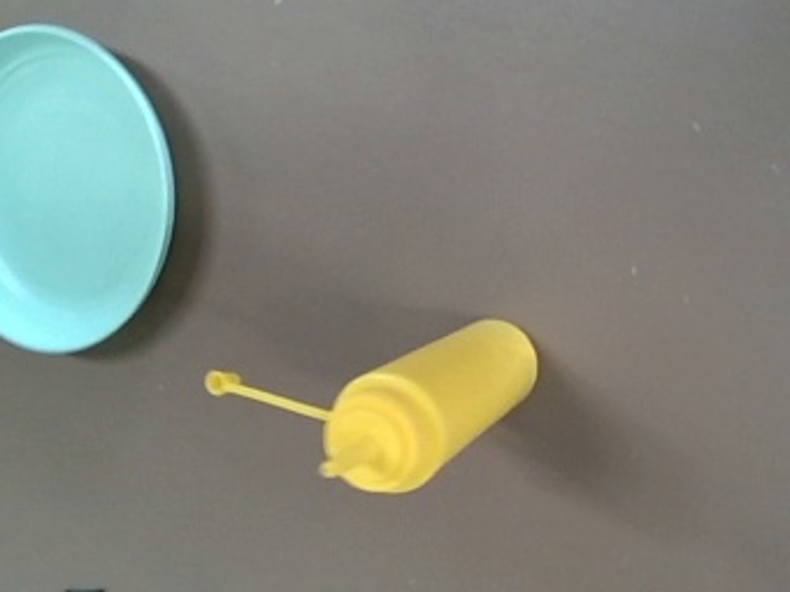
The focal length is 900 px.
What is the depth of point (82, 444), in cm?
59.2
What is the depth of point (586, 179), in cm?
44.1
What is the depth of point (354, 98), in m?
0.485
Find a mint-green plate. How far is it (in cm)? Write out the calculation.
Position in the image: (49, 191)
Endpoints: (48, 26), (48, 351)
Size in the image = 351 - 26 = 325 px
Physical size ≈ 19.9 cm
Depth = focal length × physical size / size in the image = 900 × 19.9 / 325 = 55.1 cm
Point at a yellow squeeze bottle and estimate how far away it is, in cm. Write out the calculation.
Position in the image: (405, 414)
Endpoints: (372, 372), (395, 491)
Size in the image = √((395 - 372)² + (491 - 372)²) = 121 px
Physical size ≈ 4.6 cm
Depth = focal length × physical size / size in the image = 900 × 4.6 / 121 = 34.2 cm
